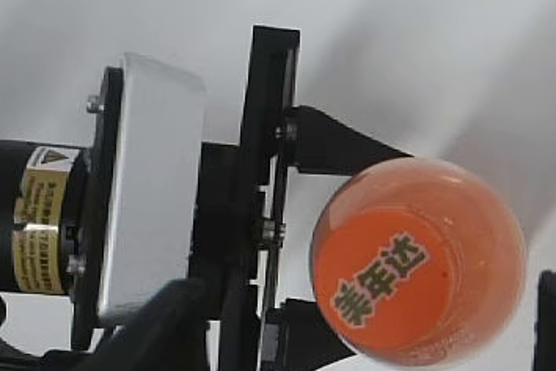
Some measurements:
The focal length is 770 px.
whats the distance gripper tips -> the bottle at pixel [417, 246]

4.4 centimetres

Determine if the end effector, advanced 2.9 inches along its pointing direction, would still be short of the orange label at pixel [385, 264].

no

